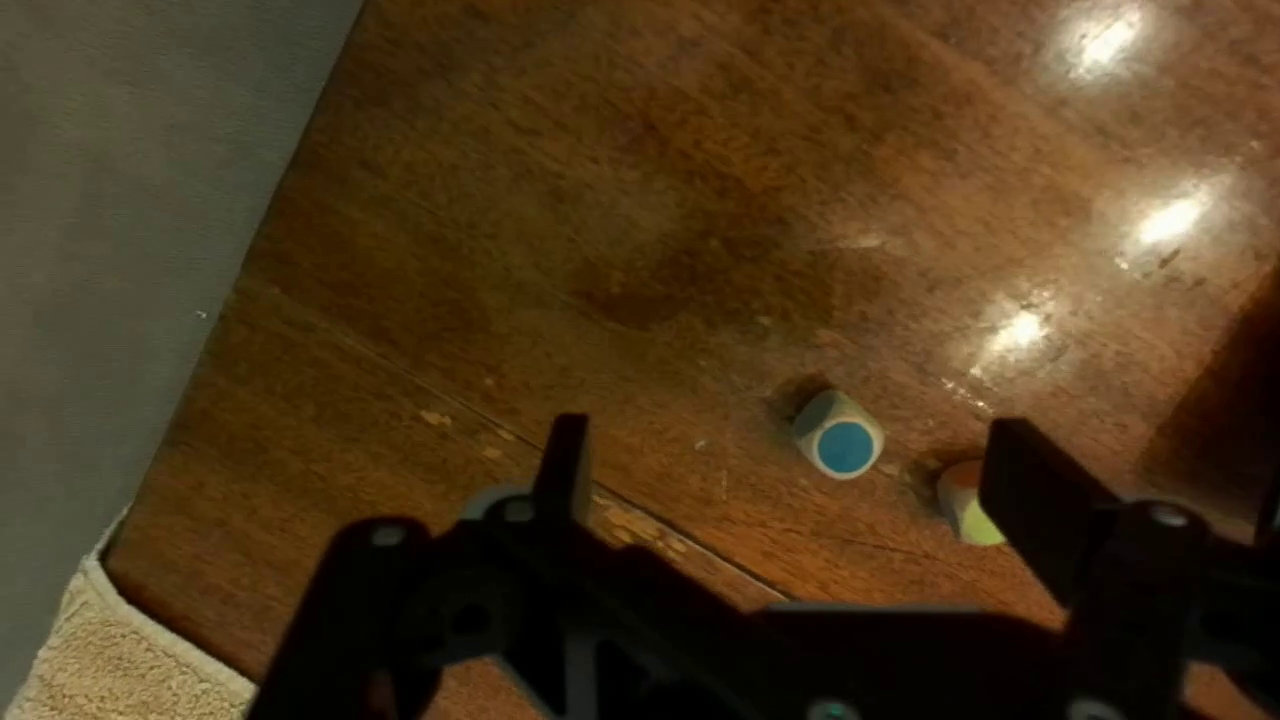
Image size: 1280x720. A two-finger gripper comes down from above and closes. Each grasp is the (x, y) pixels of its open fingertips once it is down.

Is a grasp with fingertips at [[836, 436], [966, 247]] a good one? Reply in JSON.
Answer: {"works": false, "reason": "finger_hits_object"}

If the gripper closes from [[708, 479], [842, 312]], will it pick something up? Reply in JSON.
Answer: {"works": false, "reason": "slips"}

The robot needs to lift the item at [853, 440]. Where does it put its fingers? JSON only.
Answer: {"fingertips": [[765, 459], [901, 392]]}

